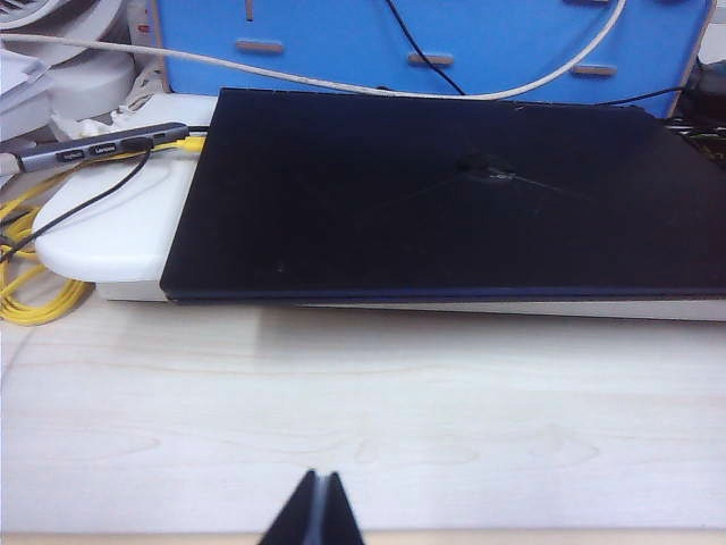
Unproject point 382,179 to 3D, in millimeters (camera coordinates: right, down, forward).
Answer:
(6, -57, 313)

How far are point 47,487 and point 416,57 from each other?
42.1 cm

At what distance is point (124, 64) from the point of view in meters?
0.535

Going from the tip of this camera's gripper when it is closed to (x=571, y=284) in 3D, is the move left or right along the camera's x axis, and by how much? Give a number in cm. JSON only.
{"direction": "right", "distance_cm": 10.2}

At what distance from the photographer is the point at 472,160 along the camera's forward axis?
0.343 metres

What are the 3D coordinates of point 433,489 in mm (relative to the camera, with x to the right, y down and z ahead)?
(28, 97, 233)

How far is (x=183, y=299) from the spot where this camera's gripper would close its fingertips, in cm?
14.7

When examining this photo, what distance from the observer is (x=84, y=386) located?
263 mm

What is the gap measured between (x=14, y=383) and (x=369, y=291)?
0.189 m

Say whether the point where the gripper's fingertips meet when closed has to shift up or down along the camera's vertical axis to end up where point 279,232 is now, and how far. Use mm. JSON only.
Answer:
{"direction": "up", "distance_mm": 59}

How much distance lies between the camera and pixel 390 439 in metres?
0.252

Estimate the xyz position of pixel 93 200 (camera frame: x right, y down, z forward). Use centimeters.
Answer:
(-16.5, -4.3, 30.6)

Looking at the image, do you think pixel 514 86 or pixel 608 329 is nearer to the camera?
pixel 608 329

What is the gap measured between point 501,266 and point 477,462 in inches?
3.73

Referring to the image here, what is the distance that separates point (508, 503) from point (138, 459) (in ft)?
0.549

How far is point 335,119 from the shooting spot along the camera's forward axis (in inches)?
15.17

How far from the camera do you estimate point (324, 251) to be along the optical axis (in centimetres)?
24.8

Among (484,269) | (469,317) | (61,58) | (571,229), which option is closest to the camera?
(484,269)

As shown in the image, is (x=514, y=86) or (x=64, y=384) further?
(x=514, y=86)

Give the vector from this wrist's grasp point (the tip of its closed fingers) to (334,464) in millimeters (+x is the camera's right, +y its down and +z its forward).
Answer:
(-9, 51, 144)

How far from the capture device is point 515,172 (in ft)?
1.094

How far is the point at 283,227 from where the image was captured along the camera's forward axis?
10.30 inches

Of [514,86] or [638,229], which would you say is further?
[514,86]

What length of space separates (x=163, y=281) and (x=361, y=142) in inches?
7.15

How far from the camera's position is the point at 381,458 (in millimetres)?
244

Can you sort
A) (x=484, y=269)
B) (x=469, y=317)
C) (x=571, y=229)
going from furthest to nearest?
1. (x=469, y=317)
2. (x=571, y=229)
3. (x=484, y=269)

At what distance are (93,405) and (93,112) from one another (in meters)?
0.367
